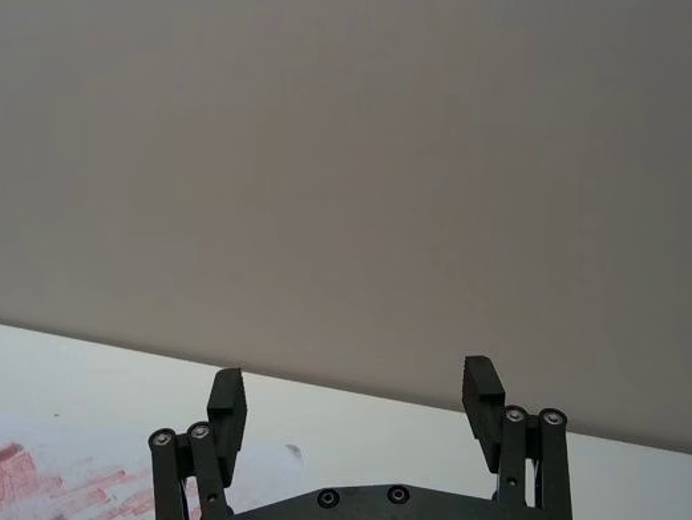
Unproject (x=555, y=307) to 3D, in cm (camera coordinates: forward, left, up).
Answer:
(38.8, -15.5, -3.5)

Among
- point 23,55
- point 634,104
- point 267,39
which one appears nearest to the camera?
point 634,104

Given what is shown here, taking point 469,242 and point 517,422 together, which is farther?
point 469,242

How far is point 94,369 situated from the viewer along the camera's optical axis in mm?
480

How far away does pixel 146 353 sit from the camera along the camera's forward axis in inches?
20.22

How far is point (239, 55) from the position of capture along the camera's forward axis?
1.185 feet

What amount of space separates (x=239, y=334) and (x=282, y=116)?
0.206m

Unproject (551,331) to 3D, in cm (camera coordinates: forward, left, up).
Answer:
(39.8, -15.5, -5.4)

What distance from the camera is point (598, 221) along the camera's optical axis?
352 millimetres

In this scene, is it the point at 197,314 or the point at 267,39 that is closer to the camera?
the point at 267,39

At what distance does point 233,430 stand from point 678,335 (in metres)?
0.352

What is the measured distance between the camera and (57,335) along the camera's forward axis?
0.532m

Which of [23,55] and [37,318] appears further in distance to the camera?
[37,318]

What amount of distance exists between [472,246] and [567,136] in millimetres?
99

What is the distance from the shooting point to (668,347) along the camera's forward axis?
14.95 inches

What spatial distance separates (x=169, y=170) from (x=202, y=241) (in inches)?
2.53

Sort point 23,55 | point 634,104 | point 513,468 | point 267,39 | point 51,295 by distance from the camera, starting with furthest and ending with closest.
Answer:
point 51,295
point 23,55
point 267,39
point 634,104
point 513,468

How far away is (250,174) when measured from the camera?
0.402 m

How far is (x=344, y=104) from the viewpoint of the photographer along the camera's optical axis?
0.359m

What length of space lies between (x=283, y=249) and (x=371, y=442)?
0.548ft

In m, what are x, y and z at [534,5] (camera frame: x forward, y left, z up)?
(0.304, -0.112, 0.150)

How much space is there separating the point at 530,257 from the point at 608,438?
0.175m

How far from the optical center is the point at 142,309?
492 millimetres
